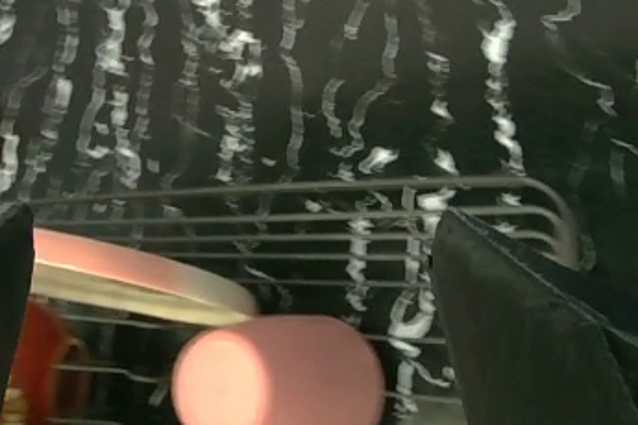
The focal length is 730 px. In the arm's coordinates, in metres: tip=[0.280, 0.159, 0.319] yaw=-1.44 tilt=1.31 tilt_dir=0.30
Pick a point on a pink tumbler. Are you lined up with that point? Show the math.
Pink tumbler: at (282, 387)
Going straight down, the gripper lands at: (539, 345)
Offset right in the image ~ -0.089 m
Offset up in the image ~ -0.022 m
Image right, in the arm's axes = (cos(yaw), sin(yaw)) = (cos(-1.44), sin(-1.44)) = (0.130, -0.991)
Image up, in the arm's axes = (-sin(yaw), cos(yaw)) = (0.991, 0.130)
Move = offset right * image right + offset up * image up = -0.089 * (0.130, -0.991) + (-0.022) * (0.991, 0.130) = (-0.033, 0.085) m
Goal = tip + move = (0.280, 0.159) + (-0.033, 0.085) = (0.247, 0.244) m
Length of the move = sqrt((-0.033)**2 + 0.085**2) = 0.091 m
Lined up (within 0.02 m)? 0.091 >= 0.02, so no
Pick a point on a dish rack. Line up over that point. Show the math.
Dish rack: at (319, 248)
Going straight down, the gripper lands at: (539, 345)
Offset right in the image ~ -0.124 m
Offset up in the image ~ 0.069 m
Image right, in the arm's axes = (cos(yaw), sin(yaw)) = (cos(-1.44), sin(-1.44)) = (0.130, -0.991)
Image up, in the arm's axes = (-sin(yaw), cos(yaw)) = (0.991, 0.130)
Move = offset right * image right + offset up * image up = -0.124 * (0.130, -0.991) + 0.069 * (0.991, 0.130) = (0.052, 0.132) m
Goal = tip + move = (0.280, 0.159) + (0.052, 0.132) = (0.332, 0.291) m
Length of the move = sqrt(0.052**2 + 0.132**2) = 0.142 m
Already lined up (within 0.02 m)? 0.142 >= 0.02, so no
